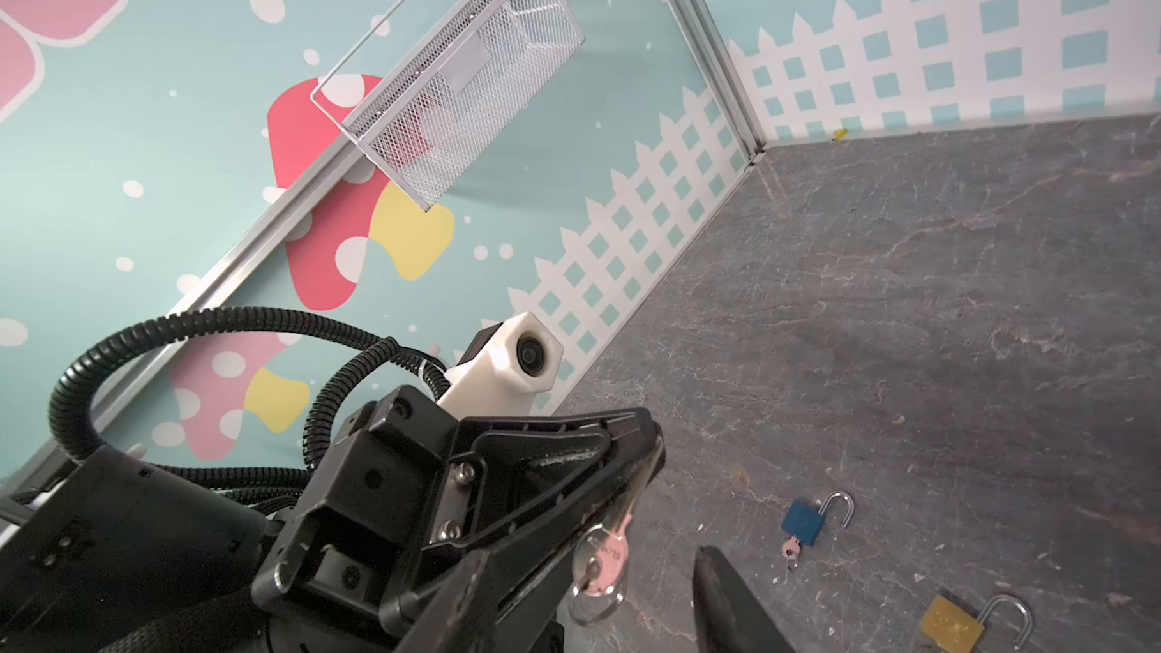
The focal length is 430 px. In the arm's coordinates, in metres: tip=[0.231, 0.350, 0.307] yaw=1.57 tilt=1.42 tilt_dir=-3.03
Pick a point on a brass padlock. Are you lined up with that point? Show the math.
Brass padlock: at (951, 628)
Spot straight below the gripper: below the picture
Gap right in the picture ≈ 0.059 m
Gap up in the picture ≈ 0.056 m
Picture right, in the arm's axes = (cos(yaw), sin(yaw)) = (cos(1.57), sin(1.57)) = (0.001, 1.000)
Picture up, in the arm's axes = (-sin(yaw), cos(yaw)) = (-1.000, 0.001)
Move = gap right × picture right + gap up × picture up = 0.059 × (0.001, 1.000) + 0.056 × (-1.000, 0.001) = (-0.056, 0.059) m
Goal = tip + move = (0.231, 0.350) + (-0.056, 0.059) = (0.175, 0.409) m
Distance to move = √((-0.056)² + 0.059²) = 0.081 m
Lined up (within 0.02 m)? 0.081 ≥ 0.02, so no
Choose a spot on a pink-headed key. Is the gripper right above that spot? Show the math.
Pink-headed key: at (606, 556)
Spot straight below the gripper: below the picture
Gap right in the picture ≈ -0.013 m
Gap up in the picture ≈ 0.019 m
Picture right, in the arm's axes = (cos(yaw), sin(yaw)) = (cos(1.57), sin(1.57)) = (0.001, 1.000)
Picture up, in the arm's axes = (-sin(yaw), cos(yaw)) = (-1.000, 0.001)
Move = gap right × picture right + gap up × picture up = -0.013 × (0.001, 1.000) + 0.019 × (-1.000, 0.001) = (-0.019, -0.013) m
Goal = tip + move = (0.231, 0.350) + (-0.019, -0.013) = (0.212, 0.337) m
Distance to move = √((-0.019)² + (-0.013)²) = 0.023 m
Lined up (within 0.02 m)? 0.023 ≥ 0.02, so no
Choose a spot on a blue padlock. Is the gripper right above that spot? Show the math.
Blue padlock: at (804, 523)
Spot straight below the gripper: below the picture
Gap right in the picture ≈ 0.003 m
Gap up in the picture ≈ 0.139 m
Picture right, in the arm's axes = (cos(yaw), sin(yaw)) = (cos(1.57), sin(1.57)) = (0.001, 1.000)
Picture up, in the arm's axes = (-sin(yaw), cos(yaw)) = (-1.000, 0.001)
Move = gap right × picture right + gap up × picture up = 0.003 × (0.001, 1.000) + 0.139 × (-1.000, 0.001) = (-0.139, 0.003) m
Goal = tip + move = (0.231, 0.350) + (-0.139, 0.003) = (0.092, 0.353) m
Distance to move = √((-0.139)² + 0.003²) = 0.139 m
Lined up (within 0.02 m)? 0.139 ≥ 0.02, so no
